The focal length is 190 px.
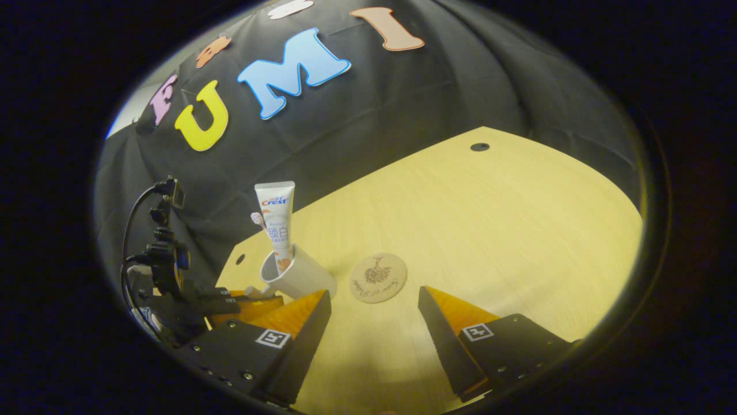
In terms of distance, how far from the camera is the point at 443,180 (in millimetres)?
407

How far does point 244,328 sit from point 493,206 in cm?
36.2

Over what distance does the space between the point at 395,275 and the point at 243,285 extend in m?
0.463

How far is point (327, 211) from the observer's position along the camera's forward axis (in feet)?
1.815

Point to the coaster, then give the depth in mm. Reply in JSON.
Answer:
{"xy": [378, 278], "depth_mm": 264}

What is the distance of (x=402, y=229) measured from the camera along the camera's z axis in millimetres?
340

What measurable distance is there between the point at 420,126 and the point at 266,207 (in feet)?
1.787

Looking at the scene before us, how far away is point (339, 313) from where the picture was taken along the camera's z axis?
0.785ft

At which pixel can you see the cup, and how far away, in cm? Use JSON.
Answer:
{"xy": [296, 275], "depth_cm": 22.3}

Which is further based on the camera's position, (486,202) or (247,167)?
(247,167)

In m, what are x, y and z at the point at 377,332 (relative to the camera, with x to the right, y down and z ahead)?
(0.011, 0.176, 0.191)

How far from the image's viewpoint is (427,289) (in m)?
0.140

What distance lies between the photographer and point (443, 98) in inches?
18.57

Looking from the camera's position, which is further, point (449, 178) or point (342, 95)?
point (342, 95)

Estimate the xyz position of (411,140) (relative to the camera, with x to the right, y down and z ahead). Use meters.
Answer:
(0.140, -0.268, 0.562)

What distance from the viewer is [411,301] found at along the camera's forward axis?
212 mm

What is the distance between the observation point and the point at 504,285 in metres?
0.163

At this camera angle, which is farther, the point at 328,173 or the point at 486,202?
the point at 328,173

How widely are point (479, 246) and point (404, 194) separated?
0.792 feet
